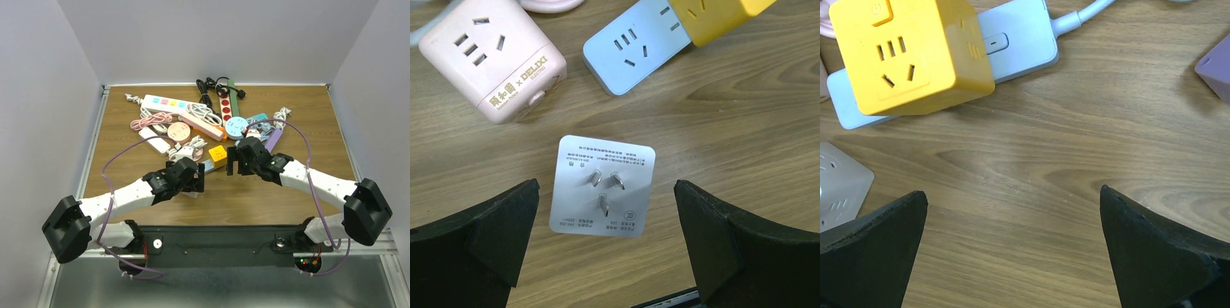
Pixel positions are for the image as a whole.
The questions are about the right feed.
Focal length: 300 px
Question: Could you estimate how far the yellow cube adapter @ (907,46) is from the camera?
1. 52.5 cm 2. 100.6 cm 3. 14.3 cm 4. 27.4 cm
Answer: 3. 14.3 cm

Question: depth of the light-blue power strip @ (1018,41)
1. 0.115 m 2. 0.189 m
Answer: 2. 0.189 m

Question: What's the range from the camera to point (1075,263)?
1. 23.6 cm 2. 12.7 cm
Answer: 1. 23.6 cm

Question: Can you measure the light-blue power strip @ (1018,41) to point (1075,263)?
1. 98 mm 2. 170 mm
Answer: 2. 170 mm

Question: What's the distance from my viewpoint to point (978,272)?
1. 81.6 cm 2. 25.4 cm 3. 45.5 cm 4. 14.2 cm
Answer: 2. 25.4 cm

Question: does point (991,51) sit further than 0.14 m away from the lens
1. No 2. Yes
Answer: 2. Yes

